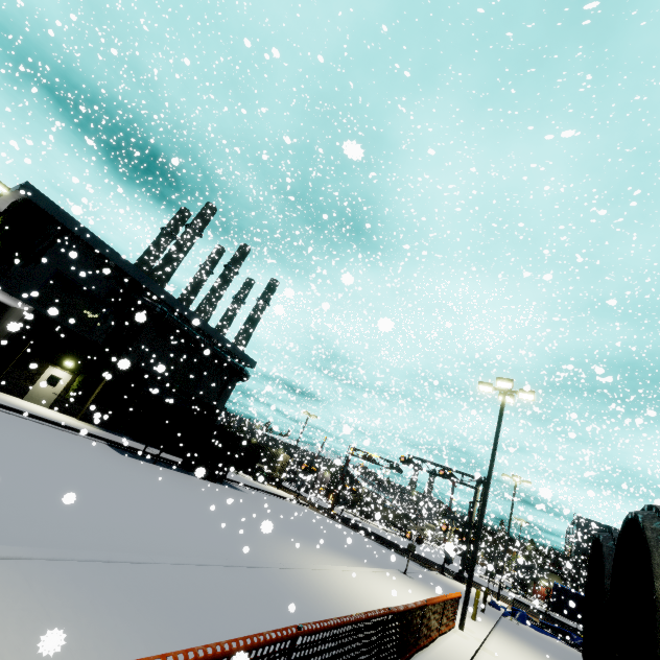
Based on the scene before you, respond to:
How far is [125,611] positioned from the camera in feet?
15.6

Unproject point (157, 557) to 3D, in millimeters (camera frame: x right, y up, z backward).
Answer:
(-3591, -4730, -6951)

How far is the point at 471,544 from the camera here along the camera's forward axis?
27.2m

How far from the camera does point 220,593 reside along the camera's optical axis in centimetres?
667

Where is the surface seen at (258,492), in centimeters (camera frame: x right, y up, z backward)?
(-662, -1508, -3095)

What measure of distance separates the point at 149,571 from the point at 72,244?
22.9 m

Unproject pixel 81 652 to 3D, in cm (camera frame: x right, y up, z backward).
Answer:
(-276, -359, -372)

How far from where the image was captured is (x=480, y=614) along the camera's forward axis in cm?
1750

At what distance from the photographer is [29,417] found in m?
17.1

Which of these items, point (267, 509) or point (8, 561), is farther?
point (267, 509)

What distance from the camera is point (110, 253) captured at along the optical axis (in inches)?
892

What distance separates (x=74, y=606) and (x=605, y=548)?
22.6 feet

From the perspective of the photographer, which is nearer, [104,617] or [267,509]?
[104,617]

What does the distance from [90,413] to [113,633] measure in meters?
23.6

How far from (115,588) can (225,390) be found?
92.8 feet

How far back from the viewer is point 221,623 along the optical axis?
5581 mm

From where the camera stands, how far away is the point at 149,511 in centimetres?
1092

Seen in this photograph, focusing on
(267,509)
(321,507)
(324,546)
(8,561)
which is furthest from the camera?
(321,507)

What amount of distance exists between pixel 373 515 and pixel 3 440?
7407 centimetres

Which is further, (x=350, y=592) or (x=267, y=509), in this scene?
(x=267, y=509)

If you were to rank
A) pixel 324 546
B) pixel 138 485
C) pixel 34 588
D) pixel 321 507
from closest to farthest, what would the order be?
pixel 34 588 < pixel 138 485 < pixel 324 546 < pixel 321 507

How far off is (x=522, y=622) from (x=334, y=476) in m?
53.7

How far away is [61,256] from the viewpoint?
21.4m
